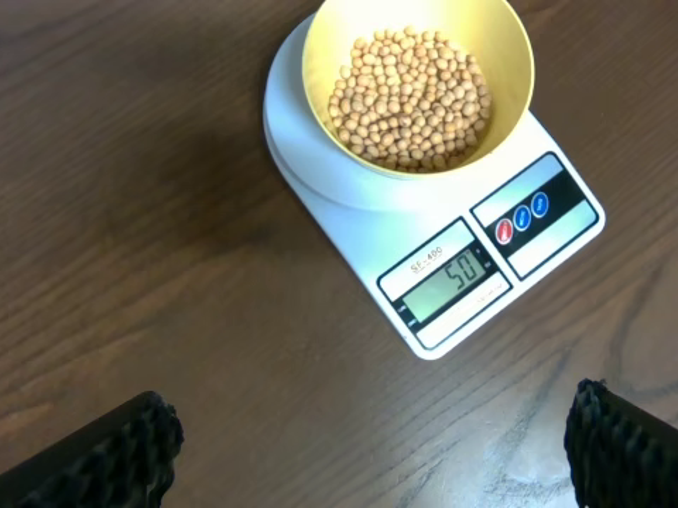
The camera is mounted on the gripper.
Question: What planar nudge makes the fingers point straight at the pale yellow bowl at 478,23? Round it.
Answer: 2 inches right / 3 inches up.

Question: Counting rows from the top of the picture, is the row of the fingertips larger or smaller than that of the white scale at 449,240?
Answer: Larger.

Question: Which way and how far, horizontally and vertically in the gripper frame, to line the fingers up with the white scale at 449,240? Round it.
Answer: 2 inches right / 2 inches down.

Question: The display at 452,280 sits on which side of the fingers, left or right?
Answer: Right.

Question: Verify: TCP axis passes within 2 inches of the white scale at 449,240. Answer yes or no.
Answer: No.

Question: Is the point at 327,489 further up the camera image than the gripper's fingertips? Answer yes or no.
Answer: No.

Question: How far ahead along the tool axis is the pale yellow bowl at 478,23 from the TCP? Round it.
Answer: 9 inches.

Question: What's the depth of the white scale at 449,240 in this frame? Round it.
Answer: 11 inches.

